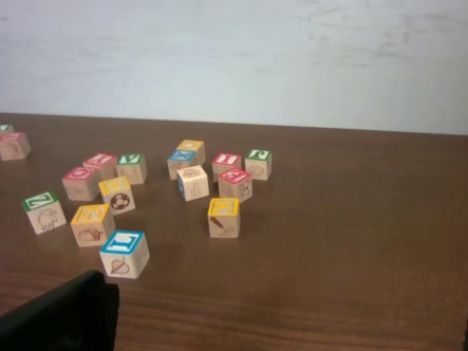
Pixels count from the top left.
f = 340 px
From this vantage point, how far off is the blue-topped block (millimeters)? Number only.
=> 306
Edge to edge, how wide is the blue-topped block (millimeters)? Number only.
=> 44
